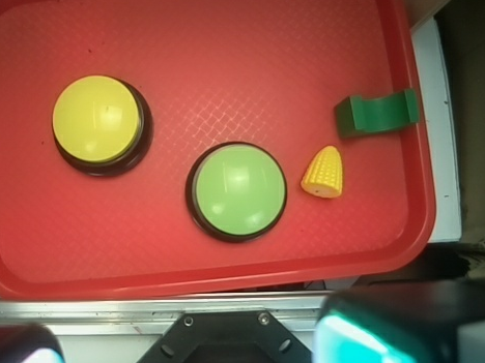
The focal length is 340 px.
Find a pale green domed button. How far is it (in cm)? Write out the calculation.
Position in the image: (238, 188)
Edges: (187, 192), (286, 192)
Span in the image = 286 − 187 = 99 px
Physical span ≈ 8.1 cm
Depth = focal length × physical span / span in the image = 340 × 8.1 / 99 = 27.8 cm
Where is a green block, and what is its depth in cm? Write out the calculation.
Position in the image: (377, 112)
Edges: (336, 118), (419, 108)
Span in the image = √((419 − 336)² + (118 − 108)²) = 84 px
Physical span ≈ 7.0 cm
Depth = focal length × physical span / span in the image = 340 × 7.0 / 84 = 28.3 cm
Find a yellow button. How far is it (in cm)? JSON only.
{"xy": [95, 121], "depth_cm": 26.9}
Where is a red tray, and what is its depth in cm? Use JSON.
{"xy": [193, 11], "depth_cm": 31.0}
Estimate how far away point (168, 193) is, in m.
0.30
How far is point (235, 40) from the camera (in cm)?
30.9
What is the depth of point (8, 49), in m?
0.30
